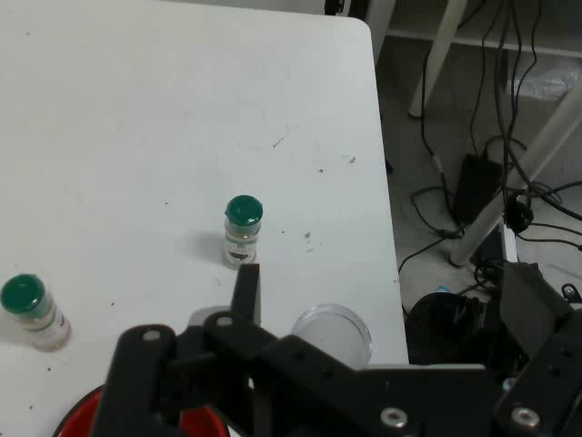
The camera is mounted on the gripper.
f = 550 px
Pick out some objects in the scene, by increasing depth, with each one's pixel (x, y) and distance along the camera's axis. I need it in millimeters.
1. clear round plastic lid: [336, 330]; 423 mm
2. glass bottle with green cap: [25, 297]; 483 mm
3. glass bottle with green cap: [244, 213]; 551 mm
4. black power adapter: [479, 181]; 1391 mm
5. clear plastic bag: [552, 76]; 1623 mm

